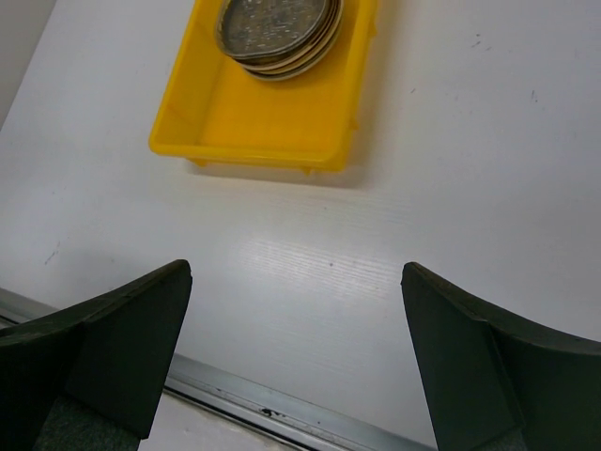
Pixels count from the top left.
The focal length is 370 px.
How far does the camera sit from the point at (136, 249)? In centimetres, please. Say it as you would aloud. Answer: forty-nine centimetres
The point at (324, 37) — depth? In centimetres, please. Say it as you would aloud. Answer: forty-two centimetres
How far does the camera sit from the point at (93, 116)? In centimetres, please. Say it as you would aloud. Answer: fifty-nine centimetres
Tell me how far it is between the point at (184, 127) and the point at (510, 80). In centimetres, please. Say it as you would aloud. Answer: thirty-eight centimetres
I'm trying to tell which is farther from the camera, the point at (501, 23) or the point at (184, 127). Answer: the point at (184, 127)
